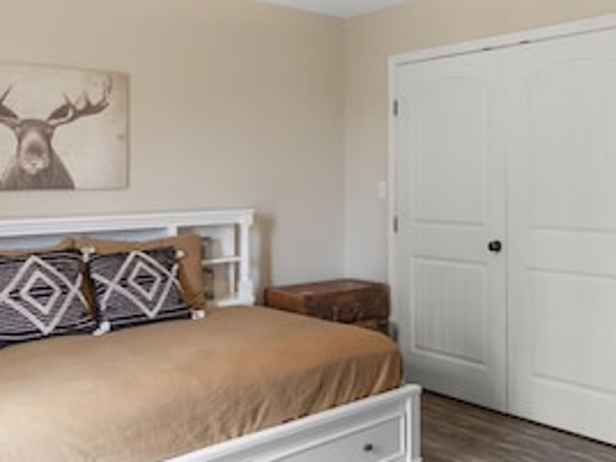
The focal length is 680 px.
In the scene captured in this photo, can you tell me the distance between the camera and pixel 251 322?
3.25 meters

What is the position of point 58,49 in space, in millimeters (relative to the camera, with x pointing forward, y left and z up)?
(3790, 1199, 918)

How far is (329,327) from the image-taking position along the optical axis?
3062 millimetres

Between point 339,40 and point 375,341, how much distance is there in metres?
2.54

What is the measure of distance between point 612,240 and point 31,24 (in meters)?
3.04

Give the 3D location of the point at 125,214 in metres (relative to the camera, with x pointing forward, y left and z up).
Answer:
(3.93, 0.92, 0.09)

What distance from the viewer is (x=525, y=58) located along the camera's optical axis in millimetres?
3502

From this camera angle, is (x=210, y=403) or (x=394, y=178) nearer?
(x=210, y=403)

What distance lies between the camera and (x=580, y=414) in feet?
11.0

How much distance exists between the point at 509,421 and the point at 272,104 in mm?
2411

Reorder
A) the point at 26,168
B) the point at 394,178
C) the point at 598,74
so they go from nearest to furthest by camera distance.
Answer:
the point at 598,74 → the point at 26,168 → the point at 394,178

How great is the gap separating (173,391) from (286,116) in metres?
2.46

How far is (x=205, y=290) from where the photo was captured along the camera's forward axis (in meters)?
4.03

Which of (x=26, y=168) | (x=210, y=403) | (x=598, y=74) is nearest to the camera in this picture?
(x=210, y=403)

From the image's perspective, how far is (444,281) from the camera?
4106mm

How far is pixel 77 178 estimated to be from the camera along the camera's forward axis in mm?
3857

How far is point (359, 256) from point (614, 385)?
80.5 inches

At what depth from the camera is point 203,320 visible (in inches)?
133

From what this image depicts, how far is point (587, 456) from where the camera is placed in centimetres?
312

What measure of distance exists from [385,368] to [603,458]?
1.20 meters

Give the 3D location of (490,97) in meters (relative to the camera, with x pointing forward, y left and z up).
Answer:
(3.73, -1.03, 0.76)

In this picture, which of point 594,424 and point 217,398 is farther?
point 594,424

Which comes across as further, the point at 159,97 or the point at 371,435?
the point at 159,97
